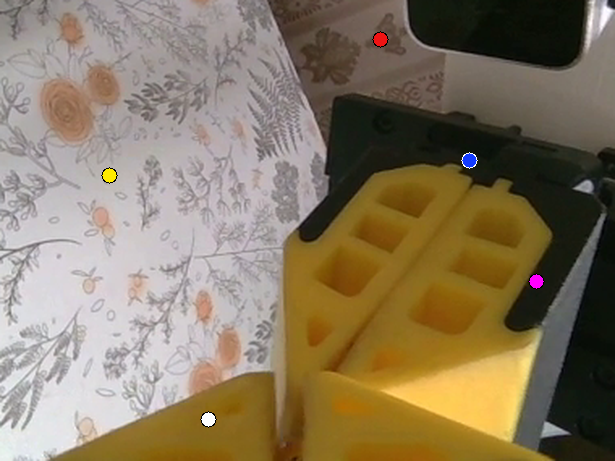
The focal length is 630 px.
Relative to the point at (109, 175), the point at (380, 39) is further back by 305 millimeters.
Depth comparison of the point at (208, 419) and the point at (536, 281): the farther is the point at (536, 281).
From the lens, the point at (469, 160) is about 142 millimeters away.
